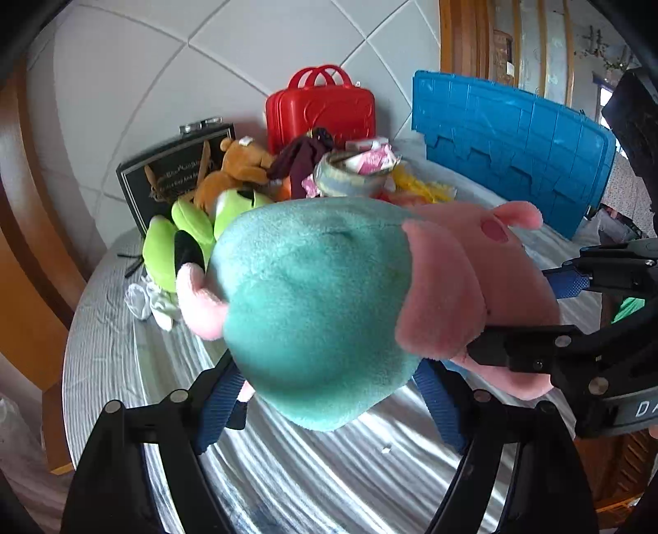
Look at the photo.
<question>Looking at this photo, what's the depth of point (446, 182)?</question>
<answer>about 58.6cm</answer>
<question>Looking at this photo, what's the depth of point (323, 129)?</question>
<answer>about 40.3cm</answer>
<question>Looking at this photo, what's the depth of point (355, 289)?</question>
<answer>about 7.8cm</answer>
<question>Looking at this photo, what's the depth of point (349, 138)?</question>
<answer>about 58.9cm</answer>
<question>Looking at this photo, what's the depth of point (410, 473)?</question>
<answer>about 16.4cm</answer>
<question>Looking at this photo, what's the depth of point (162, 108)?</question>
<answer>about 39.6cm</answer>
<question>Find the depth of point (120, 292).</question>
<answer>about 33.8cm</answer>
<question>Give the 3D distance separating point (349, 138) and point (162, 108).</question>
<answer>about 48.6cm</answer>
